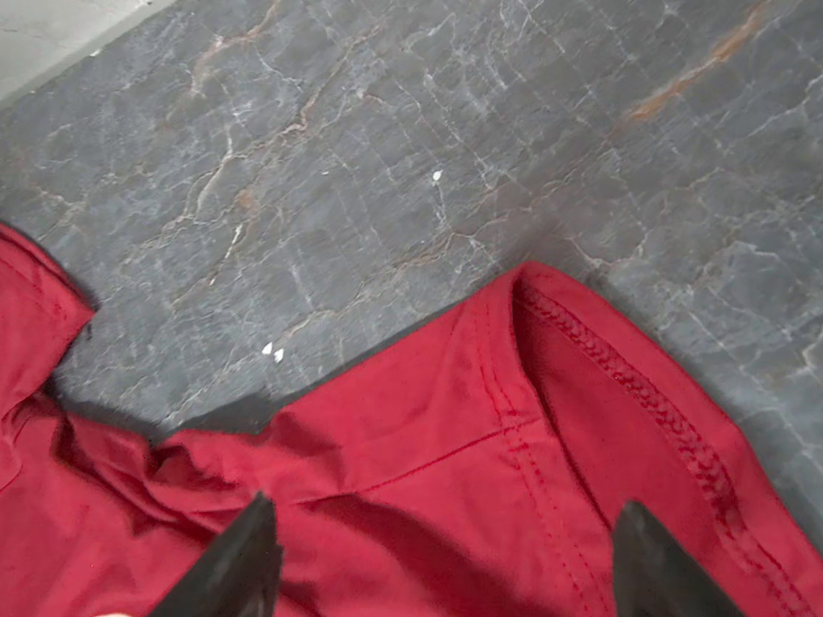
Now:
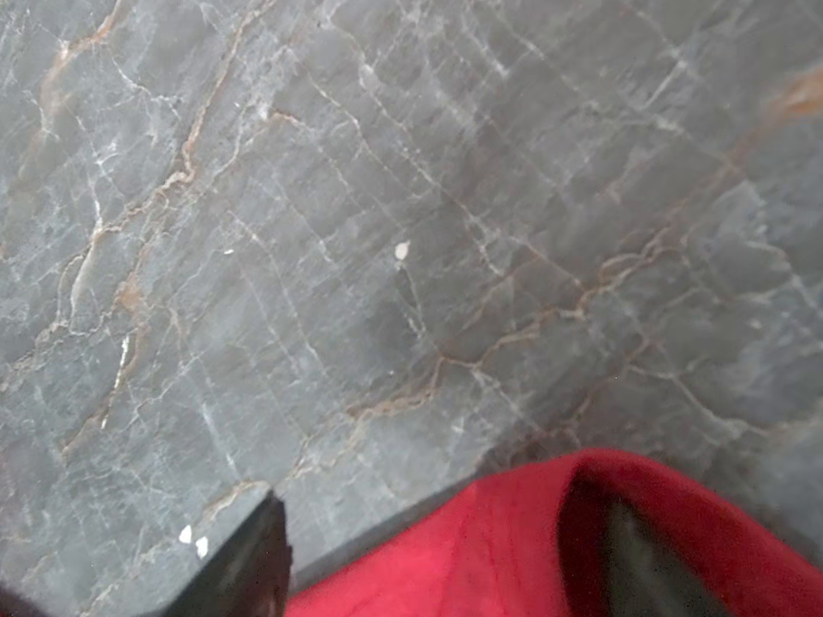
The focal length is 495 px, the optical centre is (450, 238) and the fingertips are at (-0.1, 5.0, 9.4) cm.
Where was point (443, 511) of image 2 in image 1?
[445, 316]
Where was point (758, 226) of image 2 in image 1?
[616, 169]
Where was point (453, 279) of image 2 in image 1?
[464, 191]
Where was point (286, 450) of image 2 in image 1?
[348, 290]
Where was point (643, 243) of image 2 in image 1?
[564, 175]
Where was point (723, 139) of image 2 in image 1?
[604, 128]
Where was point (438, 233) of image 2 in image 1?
[459, 167]
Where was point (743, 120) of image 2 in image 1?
[614, 120]
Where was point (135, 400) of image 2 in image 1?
[241, 265]
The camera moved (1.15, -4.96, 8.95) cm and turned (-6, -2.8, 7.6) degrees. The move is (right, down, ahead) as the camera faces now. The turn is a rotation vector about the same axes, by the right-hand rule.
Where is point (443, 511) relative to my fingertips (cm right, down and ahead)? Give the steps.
Match in image 1: (445, 316)
Lens distortion: small
Corrected for the turn = (445, 316) rotated by (6, 2.8, -7.6) degrees = (476, 262)
Disparity in y = 262 − 511 = -249 px
Pixels from centre = 262 − 238 = 24 px
Depth = (focal length × move down − pixels from centre × move ahead) ÷ disparity = (495 × (-4.96) − 24 × 8.95) ÷ (-249) = (-2455.2 − 214.8) ÷ (-249) = -2670 ÷ (-249) = 10.7 cm
Right of the camera ≈ -0.1 cm
Down from the camera ≈ 5.5 cm
From the fingertips = (right, down, depth) − fingertips = (-0.1, 5.5, 10.7) − (-0.1, 5.0, 9.4) = (0.0, 0.5, 1.3) cm
Would closing now pinch that exact spot? maybe
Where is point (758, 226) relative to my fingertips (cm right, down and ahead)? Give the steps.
Match in image 1: (616, 169)
Lens distortion: small
Corrected for the turn = (616, 169) rotated by (6, 2.8, -7.6) degrees = (633, 89)
Disparity in y = 89 − 226 = -137 px
Pixels from centre = 89 − 238 = -149 px
Depth = (focal length × move down − pixels from centre × move ahead) ÷ disparity = (495 × (-4.96) − (-149) × 8.95) ÷ (-137) = (-2455.2 − (-1333.55)) ÷ (-137) = -1121.65 ÷ (-137) = 8.2 cm
Right of the camera = (x − centre x) × depth ÷ focal length = (758 − 450) × 8.2 ÷ 495 = 5.1 cm
Down from the camera = (y − centre y) × depth ÷ focal length = (226 − 238) × 8.2 ÷ 495 = -0.2 cm
From the fingertips = (right, down, depth) − fingertips = (5.1, -0.2, 8.2) − (-0.1, 5.0, 9.4) = (5.2, -5.2, -1.2) cm
Would closing now pinch that exact spot? no
